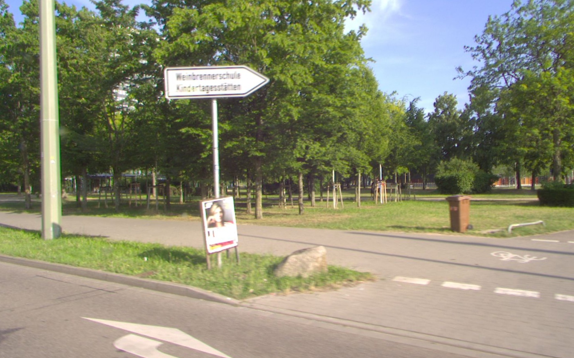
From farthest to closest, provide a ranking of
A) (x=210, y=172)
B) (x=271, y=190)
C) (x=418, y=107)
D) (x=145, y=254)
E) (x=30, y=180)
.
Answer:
1. (x=271, y=190)
2. (x=418, y=107)
3. (x=30, y=180)
4. (x=210, y=172)
5. (x=145, y=254)

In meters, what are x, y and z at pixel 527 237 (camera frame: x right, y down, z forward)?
(5.72, 1.34, 9.20)

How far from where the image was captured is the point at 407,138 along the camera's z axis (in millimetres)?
29641

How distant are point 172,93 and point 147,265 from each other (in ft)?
9.99

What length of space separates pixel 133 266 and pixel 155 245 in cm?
164

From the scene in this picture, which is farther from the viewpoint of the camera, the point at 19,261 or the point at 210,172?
the point at 210,172

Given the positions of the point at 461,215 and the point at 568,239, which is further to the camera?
the point at 461,215

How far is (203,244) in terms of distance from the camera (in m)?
9.55

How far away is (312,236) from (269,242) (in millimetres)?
1370

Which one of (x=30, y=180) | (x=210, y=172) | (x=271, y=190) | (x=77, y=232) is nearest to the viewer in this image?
(x=77, y=232)

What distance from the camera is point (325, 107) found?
13670mm

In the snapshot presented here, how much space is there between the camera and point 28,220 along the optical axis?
55.6ft

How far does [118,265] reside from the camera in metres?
7.63

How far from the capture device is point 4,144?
24.3 metres

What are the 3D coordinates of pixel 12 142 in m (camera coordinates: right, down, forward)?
(-16.21, -2.06, 24.79)

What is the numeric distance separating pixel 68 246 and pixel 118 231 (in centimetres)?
285

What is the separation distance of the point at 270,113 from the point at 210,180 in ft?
12.7

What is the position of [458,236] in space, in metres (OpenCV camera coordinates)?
(4.18, 1.36, 9.55)

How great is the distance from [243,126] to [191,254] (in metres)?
6.58

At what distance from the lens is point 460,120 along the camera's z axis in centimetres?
4890

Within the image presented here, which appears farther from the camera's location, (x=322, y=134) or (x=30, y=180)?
(x=30, y=180)

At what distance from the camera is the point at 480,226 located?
11216 mm

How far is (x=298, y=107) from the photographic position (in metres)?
14.1
